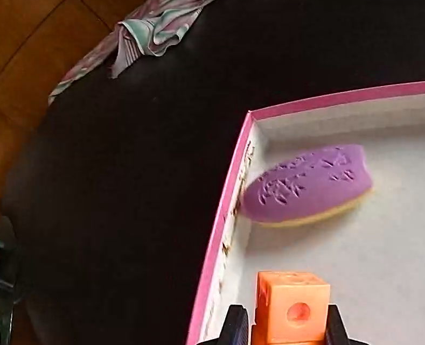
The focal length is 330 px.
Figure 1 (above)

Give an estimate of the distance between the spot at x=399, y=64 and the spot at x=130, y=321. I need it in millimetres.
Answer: 279 mm
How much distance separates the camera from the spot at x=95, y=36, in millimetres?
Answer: 917 mm
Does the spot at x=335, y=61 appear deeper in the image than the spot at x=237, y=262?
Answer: yes
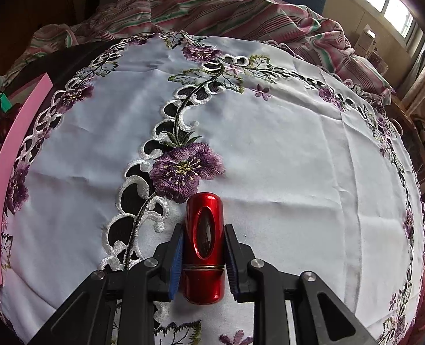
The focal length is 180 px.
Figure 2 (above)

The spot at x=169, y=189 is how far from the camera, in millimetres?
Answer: 132 mm
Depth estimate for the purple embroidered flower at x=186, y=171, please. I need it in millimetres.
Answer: 141 mm
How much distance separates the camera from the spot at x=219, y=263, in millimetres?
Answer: 98 mm
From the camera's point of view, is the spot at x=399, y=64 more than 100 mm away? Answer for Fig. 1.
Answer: yes
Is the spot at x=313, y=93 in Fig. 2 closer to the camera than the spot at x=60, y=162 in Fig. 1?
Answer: yes
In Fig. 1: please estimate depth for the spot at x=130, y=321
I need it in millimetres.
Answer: 223 mm
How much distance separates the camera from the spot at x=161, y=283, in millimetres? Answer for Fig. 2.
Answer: 64 mm
